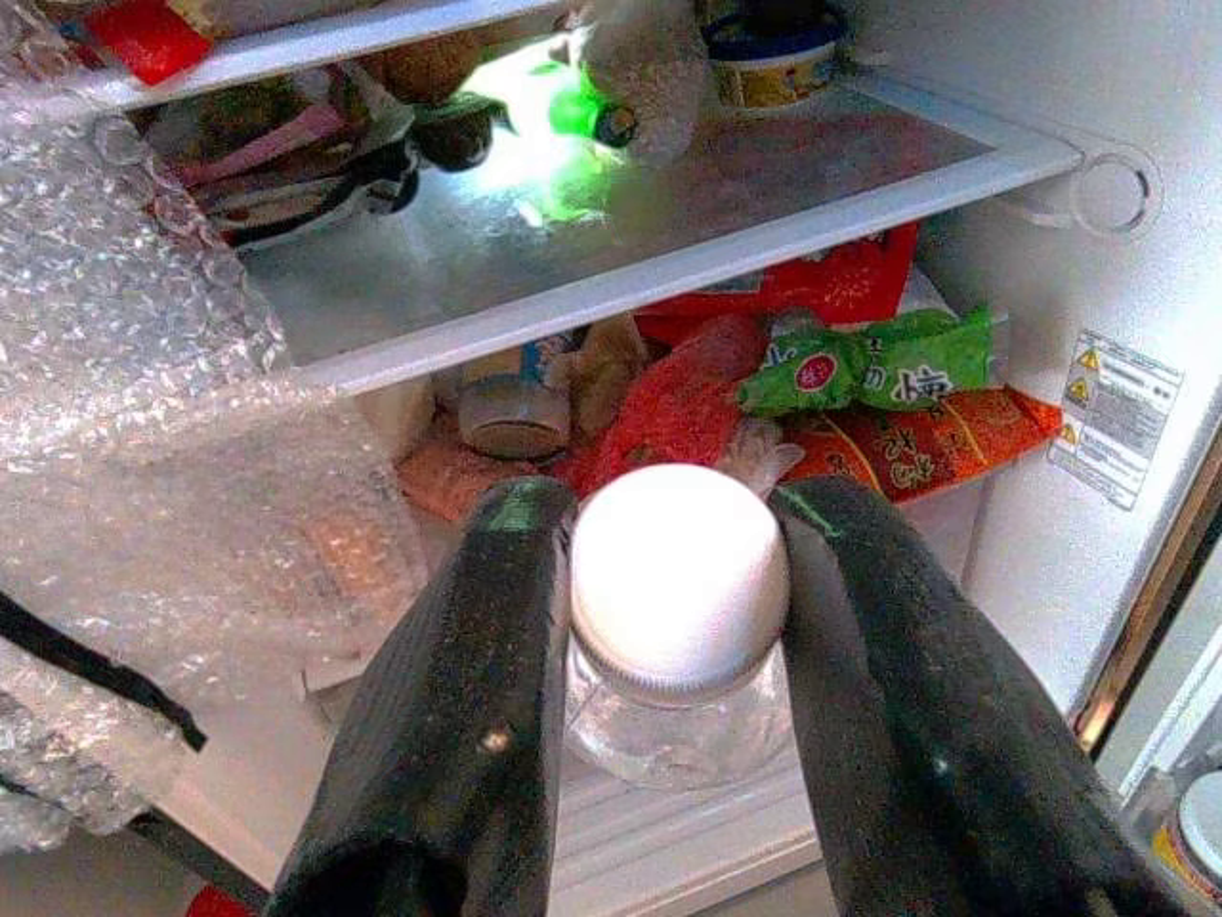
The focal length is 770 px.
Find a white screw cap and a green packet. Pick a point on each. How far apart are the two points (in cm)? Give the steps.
White screw cap: at (680, 564), depth ~ 8.9 cm
Green packet: at (902, 363), depth ~ 49.3 cm
Offset across the image ~ 18.8 cm
Depth offset = 49.3 - 8.9 = 40.4 cm
Straight-line distance = sqrt(offset across the image**2 + depth offset**2) = sqrt(18.8**2 + 40.4**2) = 44.6 cm
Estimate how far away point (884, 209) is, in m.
0.425
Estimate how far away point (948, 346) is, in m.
0.471
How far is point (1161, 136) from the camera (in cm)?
40.3
